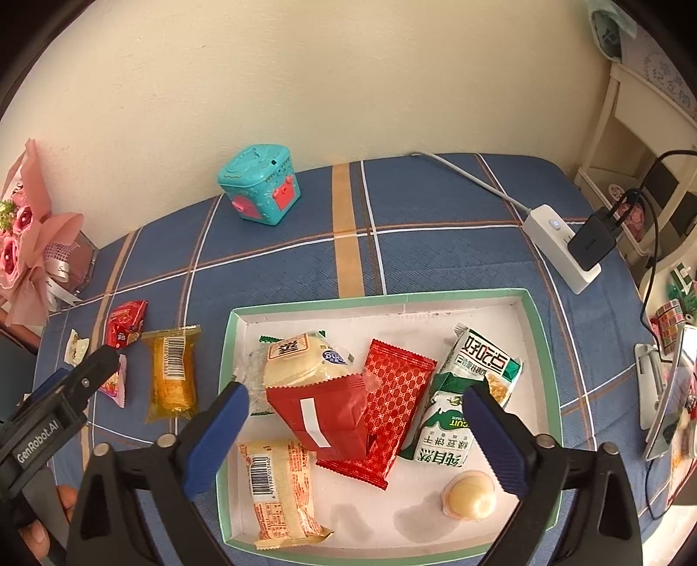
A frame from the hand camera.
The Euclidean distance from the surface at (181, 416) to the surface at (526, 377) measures 35.3 centimetres.
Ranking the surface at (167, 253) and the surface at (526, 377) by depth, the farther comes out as the surface at (167, 253).
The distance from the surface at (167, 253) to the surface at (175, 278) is 6.7 centimetres.
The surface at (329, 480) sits 19.2 centimetres from the camera.
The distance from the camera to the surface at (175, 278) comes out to 30.8 centimetres.
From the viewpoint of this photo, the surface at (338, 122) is 31.2 centimetres away.
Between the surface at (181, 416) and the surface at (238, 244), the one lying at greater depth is the surface at (238, 244).
